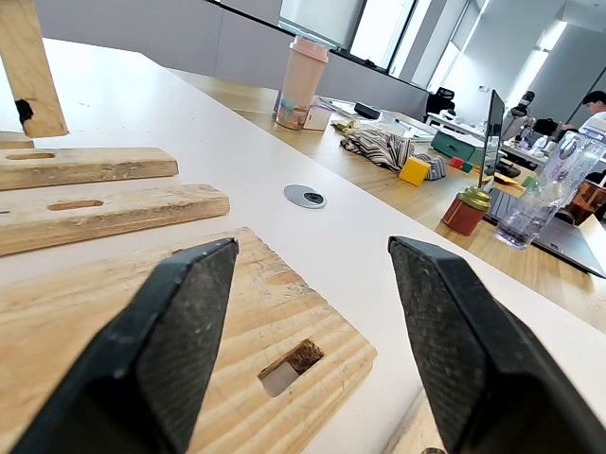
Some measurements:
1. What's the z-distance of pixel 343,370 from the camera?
150 millimetres from the camera.
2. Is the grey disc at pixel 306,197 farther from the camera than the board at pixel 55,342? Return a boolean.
True
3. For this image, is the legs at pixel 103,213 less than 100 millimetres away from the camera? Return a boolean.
False
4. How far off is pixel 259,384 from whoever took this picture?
It's roughly 132 millimetres from the lens.
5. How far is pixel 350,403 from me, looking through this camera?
Pixel 350,403 sits about 163 millimetres away.
